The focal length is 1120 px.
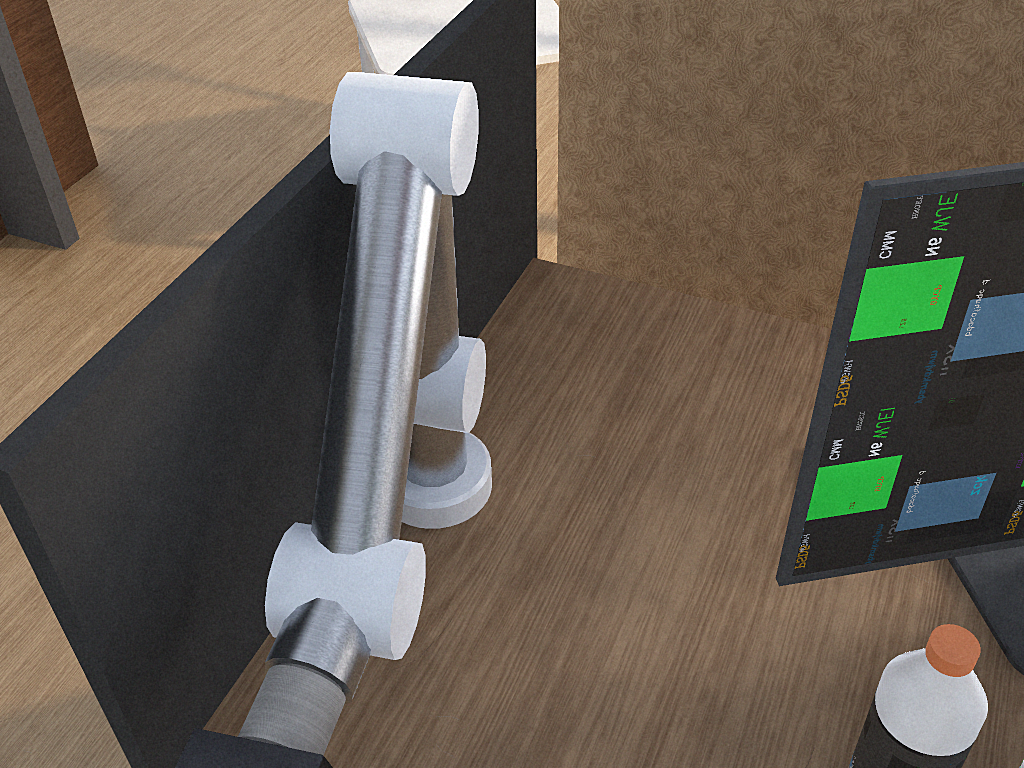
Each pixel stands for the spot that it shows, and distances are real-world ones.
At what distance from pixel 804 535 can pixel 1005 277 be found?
0.242 m

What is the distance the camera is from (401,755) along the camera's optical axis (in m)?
0.846

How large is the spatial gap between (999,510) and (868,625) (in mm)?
148

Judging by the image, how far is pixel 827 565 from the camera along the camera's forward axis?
857mm

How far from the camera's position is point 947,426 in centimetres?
77.2

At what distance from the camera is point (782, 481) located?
1044 millimetres

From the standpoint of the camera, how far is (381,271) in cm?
76.3

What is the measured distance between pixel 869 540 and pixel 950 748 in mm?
176

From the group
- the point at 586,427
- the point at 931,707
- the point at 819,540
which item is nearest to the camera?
the point at 931,707

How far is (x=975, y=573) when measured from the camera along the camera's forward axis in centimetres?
94.9

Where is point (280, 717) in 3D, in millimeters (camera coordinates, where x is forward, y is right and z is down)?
(681, -141, 203)

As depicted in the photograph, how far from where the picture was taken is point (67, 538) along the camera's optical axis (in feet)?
2.150

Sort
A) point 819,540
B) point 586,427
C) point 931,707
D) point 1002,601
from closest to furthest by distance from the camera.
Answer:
1. point 931,707
2. point 819,540
3. point 1002,601
4. point 586,427

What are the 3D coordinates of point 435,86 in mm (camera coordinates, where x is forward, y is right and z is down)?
(776, -53, -207)

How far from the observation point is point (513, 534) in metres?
1.003

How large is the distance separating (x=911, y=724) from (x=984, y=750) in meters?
0.174

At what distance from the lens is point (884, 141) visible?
118.1 centimetres

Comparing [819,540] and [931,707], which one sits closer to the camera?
[931,707]

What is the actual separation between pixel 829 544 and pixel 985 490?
0.121m

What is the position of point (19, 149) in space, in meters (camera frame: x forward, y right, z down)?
(2.428, -1.072, -0.510)

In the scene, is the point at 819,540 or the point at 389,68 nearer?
the point at 819,540

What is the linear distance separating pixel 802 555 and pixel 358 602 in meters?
0.340

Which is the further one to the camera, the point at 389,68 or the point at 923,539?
the point at 389,68
